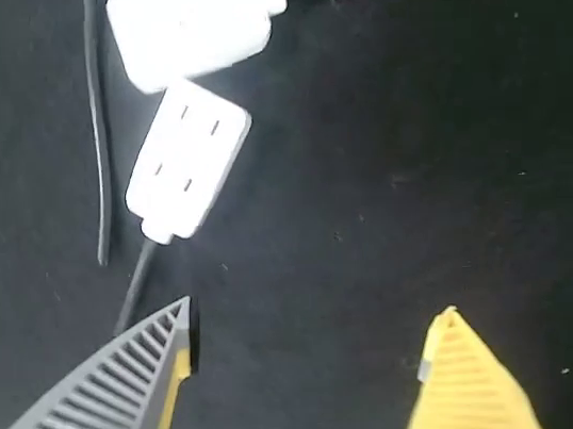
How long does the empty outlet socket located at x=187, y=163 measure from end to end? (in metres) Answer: I'd put the empty outlet socket located at x=187, y=163 at 0.059 metres.
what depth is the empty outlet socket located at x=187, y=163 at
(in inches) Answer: 6.4 inches or so.
